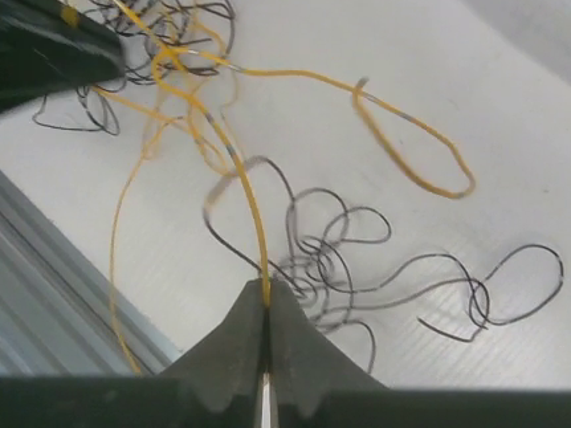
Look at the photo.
Distance of the spot at pixel (x=290, y=231) from the lens?
Roughly 0.377 meters
Work out how far the spot at pixel (x=465, y=180) is from the camera's viewpoint.
Roughly 0.355 meters
What's the depth to the spot at pixel (x=40, y=257)?
Roughly 0.418 meters
depth of the spot at pixel (x=131, y=157)
Roughly 0.406 meters
Let me check the distance from the spot at pixel (x=262, y=323) to the spot at pixel (x=470, y=219).
Roughly 0.279 meters
The spot at pixel (x=262, y=323) vs the spot at pixel (x=470, y=219), which is nearer the lens?
The spot at pixel (x=262, y=323)
I'd like the distance from the camera to the spot at pixel (x=160, y=176).
Roughly 0.400 meters
How far does the spot at pixel (x=40, y=257) sit from the spot at pixel (x=290, y=231)?
Roughly 0.211 meters
